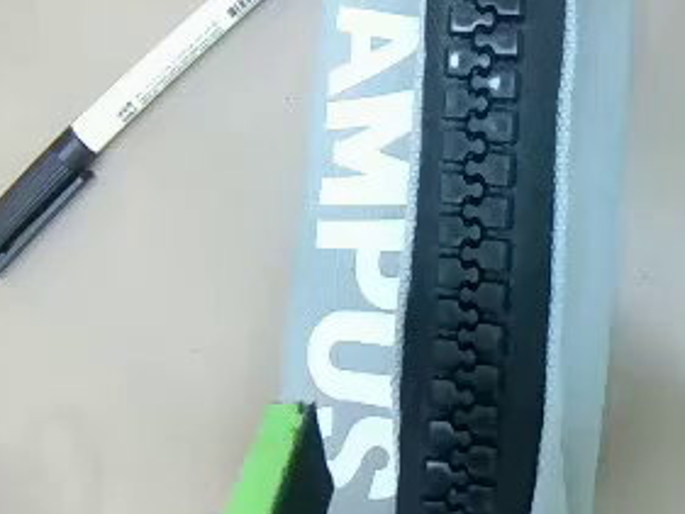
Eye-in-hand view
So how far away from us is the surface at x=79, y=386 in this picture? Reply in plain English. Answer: I'd estimate 25.8 cm.
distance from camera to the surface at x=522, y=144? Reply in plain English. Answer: It's 17.1 cm away.
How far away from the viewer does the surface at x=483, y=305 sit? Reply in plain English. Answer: The surface at x=483, y=305 sits about 17.2 cm away.
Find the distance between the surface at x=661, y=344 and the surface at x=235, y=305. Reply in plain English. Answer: Close to 12.6 cm.
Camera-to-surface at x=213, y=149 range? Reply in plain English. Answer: 25.7 cm from the camera.
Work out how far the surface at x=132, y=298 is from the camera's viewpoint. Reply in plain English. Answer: Roughly 25.7 cm.
